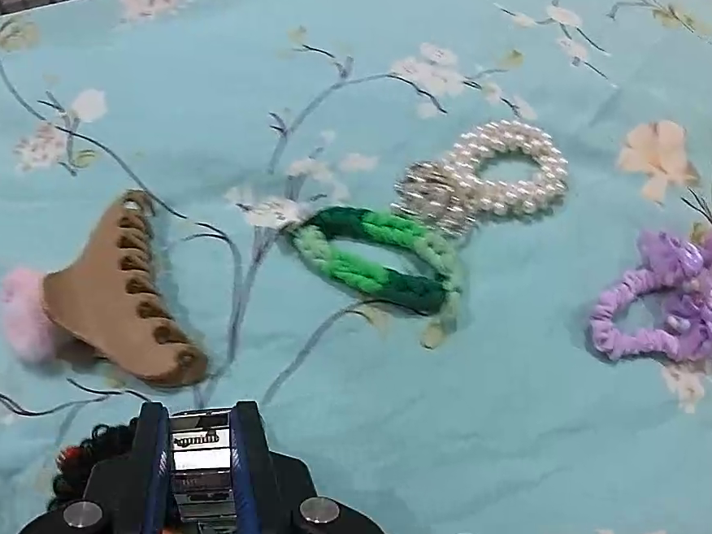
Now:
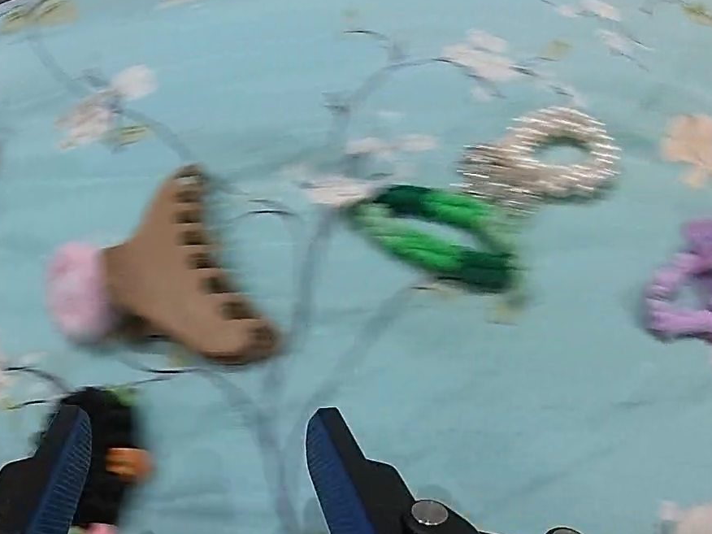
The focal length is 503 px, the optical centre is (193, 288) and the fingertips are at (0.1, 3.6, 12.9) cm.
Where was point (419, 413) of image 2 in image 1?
[345, 439]
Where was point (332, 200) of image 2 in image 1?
[269, 222]
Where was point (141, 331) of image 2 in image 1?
[84, 352]
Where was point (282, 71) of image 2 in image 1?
[230, 92]
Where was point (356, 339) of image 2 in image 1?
[284, 363]
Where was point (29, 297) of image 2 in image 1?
out of view
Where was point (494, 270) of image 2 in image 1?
[426, 293]
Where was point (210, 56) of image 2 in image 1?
[161, 78]
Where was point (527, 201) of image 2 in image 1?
[468, 220]
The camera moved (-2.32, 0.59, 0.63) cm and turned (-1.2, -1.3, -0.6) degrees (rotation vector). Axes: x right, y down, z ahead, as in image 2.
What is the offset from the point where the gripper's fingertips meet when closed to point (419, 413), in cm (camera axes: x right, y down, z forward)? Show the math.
In image 1: (345, 439)
Lens distortion: too large to triangulate
Depth ≈ 15.9 cm
Right of the camera ≈ 7.9 cm
Down from the camera ≈ 4.3 cm
From the fingertips = (right, down, depth) - fingertips = (7.9, 4.3, 15.9) - (0.1, 3.6, 12.9) = (7.8, 0.7, 3.0) cm
Between the fingers? no
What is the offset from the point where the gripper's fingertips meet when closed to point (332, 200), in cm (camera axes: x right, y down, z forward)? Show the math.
In image 1: (269, 222)
Lens distortion: too large to triangulate
Depth ≈ 22.8 cm
Right of the camera ≈ 6.5 cm
Down from the camera ≈ -4.2 cm
From the fingertips = (right, down, depth) - fingertips = (6.5, -4.2, 22.8) - (0.1, 3.6, 12.9) = (6.4, -7.8, 9.9) cm
Between the fingers? no
